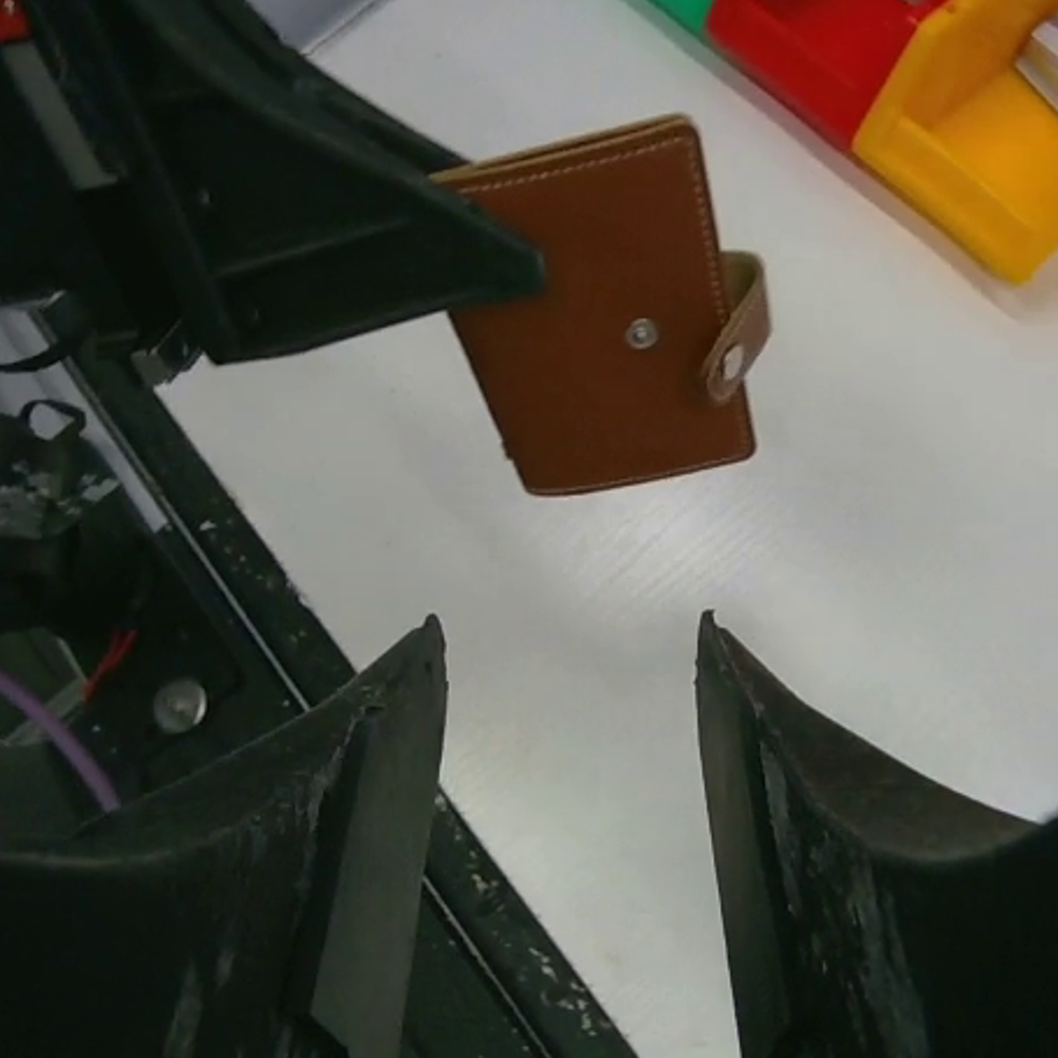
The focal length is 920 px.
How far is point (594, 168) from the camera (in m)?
0.22
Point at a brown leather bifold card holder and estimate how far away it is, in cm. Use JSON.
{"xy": [608, 373], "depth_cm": 25.5}
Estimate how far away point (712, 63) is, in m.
0.55
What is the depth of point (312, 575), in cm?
49.4
